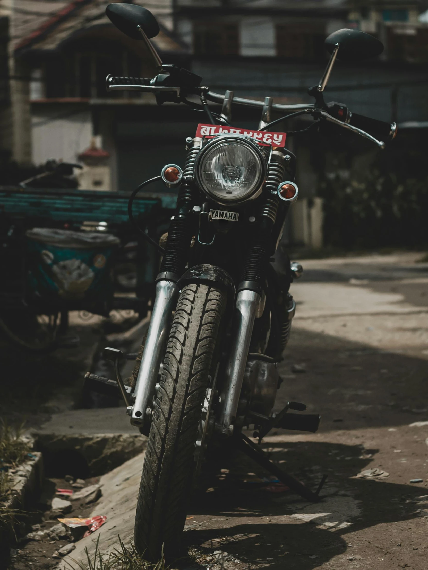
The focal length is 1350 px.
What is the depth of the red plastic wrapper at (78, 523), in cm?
605.2
